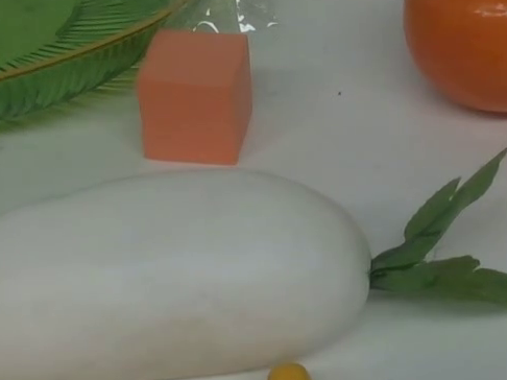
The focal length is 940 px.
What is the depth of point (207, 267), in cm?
26.0
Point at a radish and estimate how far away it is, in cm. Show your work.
Location: (193, 271)
Endpoints: (224, 169), (247, 369)
Size in the image = sqrt((247 - 224)**2 + (369 - 169)**2) = 201 px
Real size ~ 6.0 cm
Distance = focal length * real size / size in the image = 940 * 6.0 / 201 = 28.1 cm
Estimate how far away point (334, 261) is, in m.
0.271
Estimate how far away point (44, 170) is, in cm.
35.5
